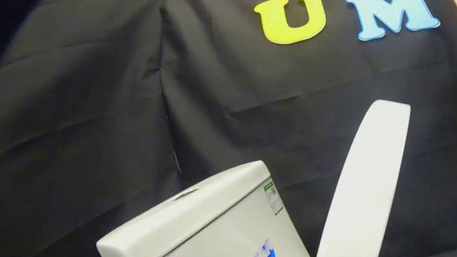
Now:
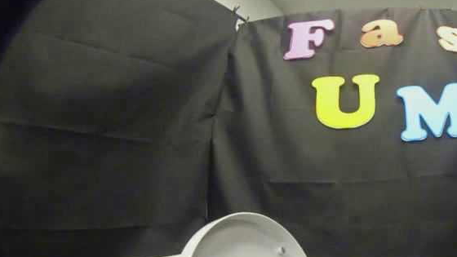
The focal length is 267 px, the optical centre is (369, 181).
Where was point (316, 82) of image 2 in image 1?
[258, 8]
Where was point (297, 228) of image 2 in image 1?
[272, 150]
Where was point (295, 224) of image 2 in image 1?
[269, 147]
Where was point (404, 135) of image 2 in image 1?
[361, 35]
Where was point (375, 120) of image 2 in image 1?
[328, 28]
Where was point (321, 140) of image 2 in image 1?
[275, 58]
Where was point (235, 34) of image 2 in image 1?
out of view
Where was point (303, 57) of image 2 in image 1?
out of view
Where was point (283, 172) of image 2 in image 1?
[245, 100]
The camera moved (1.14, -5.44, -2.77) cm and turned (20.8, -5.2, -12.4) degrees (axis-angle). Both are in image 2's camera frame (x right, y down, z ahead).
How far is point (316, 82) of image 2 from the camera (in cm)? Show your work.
Same point in image 1: (258, 8)
Lens distortion: too large to triangulate
Estimated depth: about 128.5 cm
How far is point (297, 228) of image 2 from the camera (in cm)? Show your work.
Same point in image 1: (272, 150)
Lens distortion: too large to triangulate
Estimated depth: about 111.9 cm
